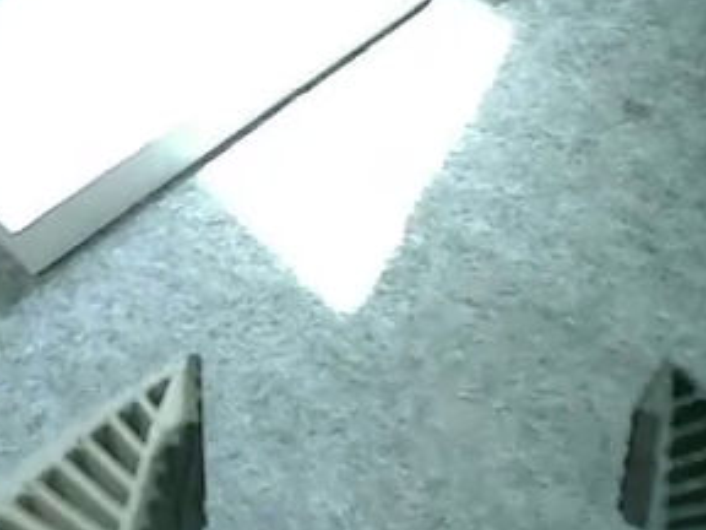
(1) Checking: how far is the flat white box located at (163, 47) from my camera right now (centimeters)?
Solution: ~37.2 cm
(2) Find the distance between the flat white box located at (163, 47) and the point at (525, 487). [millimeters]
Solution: ~190 mm
